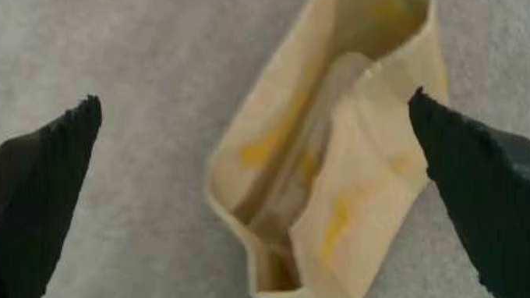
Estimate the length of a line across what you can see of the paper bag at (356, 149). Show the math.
Physical size ≈ 13.1 cm
Edge pixels: (250, 93), (424, 185)
Apparent size = √((424 - 250)² + (185 - 93)²) = 197 px
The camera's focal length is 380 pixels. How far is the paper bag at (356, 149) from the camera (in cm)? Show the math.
Distance = focal length × physical size / apparent size = 380 × 13.1 / 197 = 25.3 cm
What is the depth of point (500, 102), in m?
0.26
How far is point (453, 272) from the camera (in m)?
0.24
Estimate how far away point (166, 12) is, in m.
0.35
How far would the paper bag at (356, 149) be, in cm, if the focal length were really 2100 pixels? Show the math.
Distance = focal length × physical size / apparent size = 2100 × 13.1 / 197 = 139.6 cm
